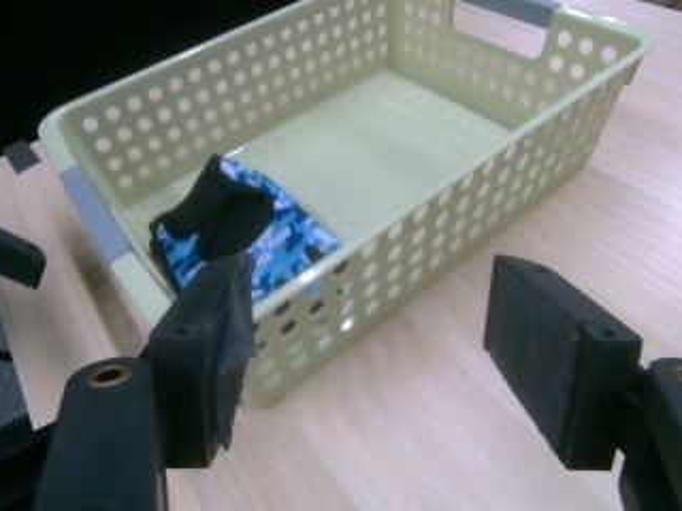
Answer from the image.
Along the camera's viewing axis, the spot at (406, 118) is 36.1 cm out.
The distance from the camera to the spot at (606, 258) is 26.5 cm.
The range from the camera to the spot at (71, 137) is 27.7 cm.
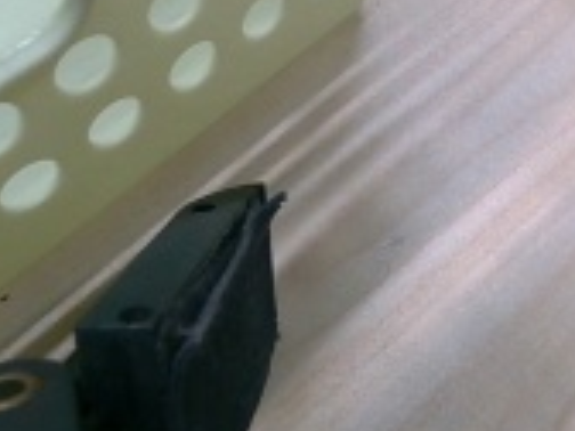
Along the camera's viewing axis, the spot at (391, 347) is 12.4 cm out.
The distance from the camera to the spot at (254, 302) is 9.1 cm.
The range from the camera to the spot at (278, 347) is 12.6 cm.
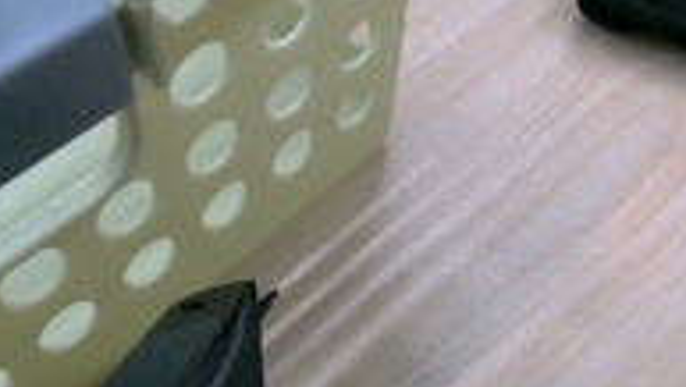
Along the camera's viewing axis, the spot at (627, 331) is 13.7 cm out.
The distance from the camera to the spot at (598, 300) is 14.1 cm.
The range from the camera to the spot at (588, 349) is 13.5 cm.
